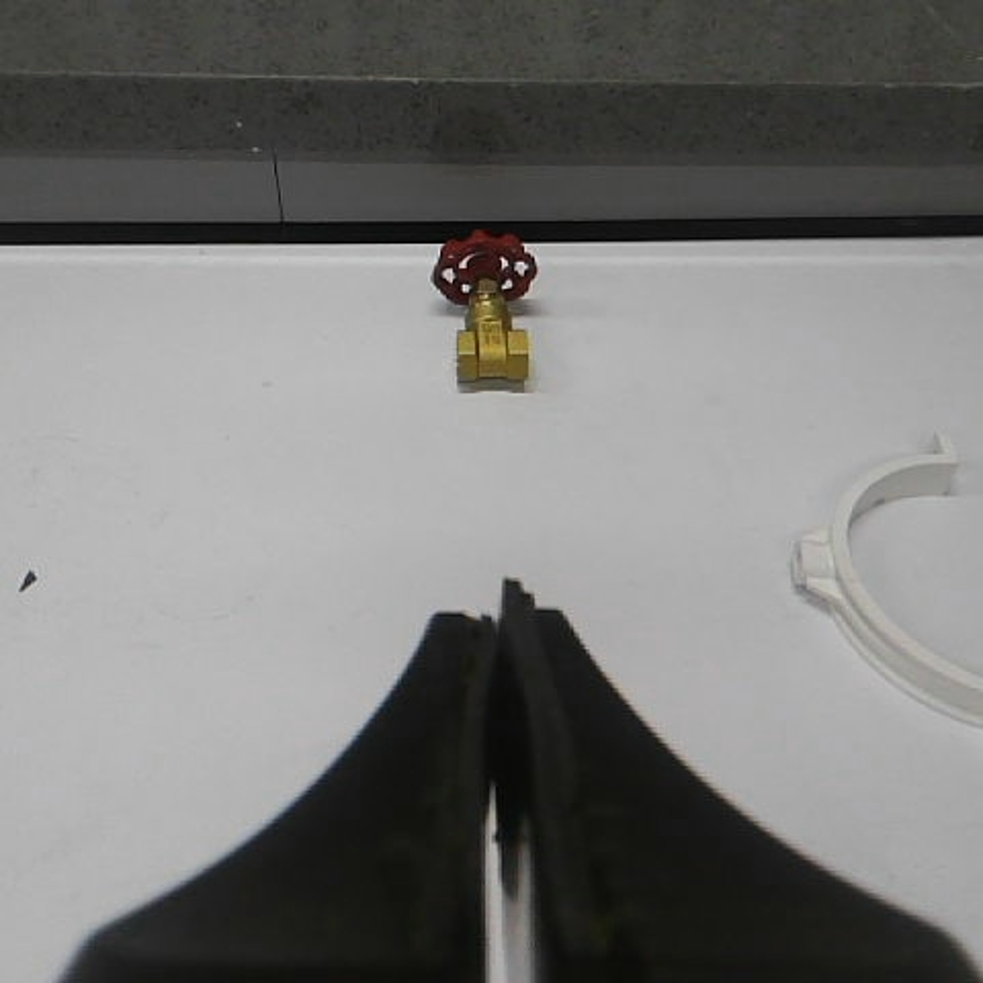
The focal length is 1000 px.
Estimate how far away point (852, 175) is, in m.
0.56
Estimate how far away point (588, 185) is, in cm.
55.6
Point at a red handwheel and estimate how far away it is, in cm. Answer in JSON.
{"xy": [480, 257], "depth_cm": 49.4}
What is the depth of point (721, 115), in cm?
51.7
